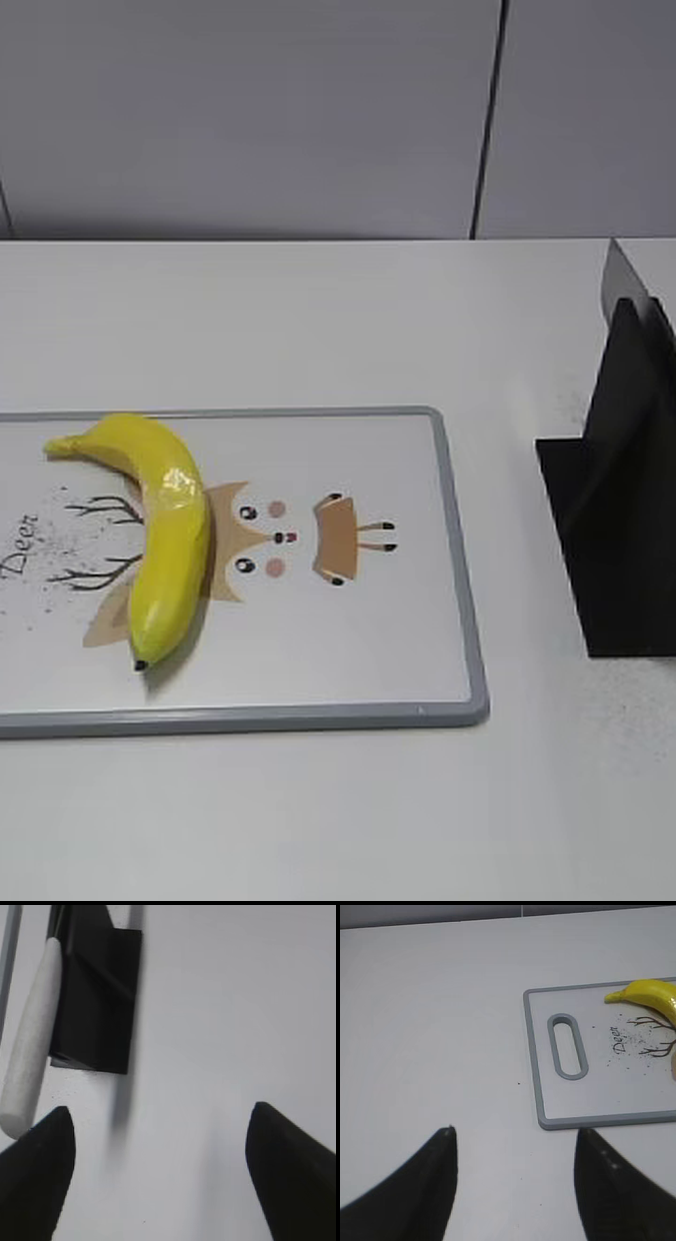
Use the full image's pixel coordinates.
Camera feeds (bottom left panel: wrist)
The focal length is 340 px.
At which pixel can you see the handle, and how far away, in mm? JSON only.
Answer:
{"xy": [31, 1042], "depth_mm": 205}

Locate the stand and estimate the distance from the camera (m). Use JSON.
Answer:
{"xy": [97, 997], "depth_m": 0.307}

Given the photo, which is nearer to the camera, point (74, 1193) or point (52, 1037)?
point (52, 1037)

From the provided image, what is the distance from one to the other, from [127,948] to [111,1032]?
91 millimetres

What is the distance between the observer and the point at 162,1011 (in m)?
0.351

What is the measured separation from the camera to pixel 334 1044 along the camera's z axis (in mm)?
344

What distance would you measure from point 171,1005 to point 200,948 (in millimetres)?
69

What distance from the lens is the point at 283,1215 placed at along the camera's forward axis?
9.4 cm

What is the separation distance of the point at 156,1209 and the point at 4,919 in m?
0.335

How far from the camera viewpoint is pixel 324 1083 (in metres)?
0.340

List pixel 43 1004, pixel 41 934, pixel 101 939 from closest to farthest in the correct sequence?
pixel 43 1004, pixel 101 939, pixel 41 934

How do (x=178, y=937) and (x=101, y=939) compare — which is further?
(x=178, y=937)

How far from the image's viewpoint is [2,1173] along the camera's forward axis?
3.08 inches

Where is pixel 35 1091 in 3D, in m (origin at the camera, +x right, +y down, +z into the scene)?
(-0.078, 0.011, 0.204)

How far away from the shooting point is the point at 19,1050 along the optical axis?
203mm

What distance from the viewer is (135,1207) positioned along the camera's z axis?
1.087 ft

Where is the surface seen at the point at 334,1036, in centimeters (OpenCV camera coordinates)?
(16.5, -3.7, 34.4)

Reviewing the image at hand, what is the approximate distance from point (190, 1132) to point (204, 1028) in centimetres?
10.5

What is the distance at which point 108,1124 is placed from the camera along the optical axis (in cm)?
33.9
